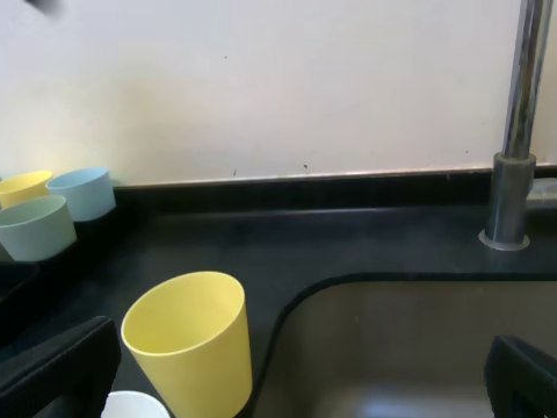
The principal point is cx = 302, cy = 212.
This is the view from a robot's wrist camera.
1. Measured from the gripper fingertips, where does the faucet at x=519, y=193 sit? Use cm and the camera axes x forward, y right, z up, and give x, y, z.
(26.9, 21.0, 5.3)
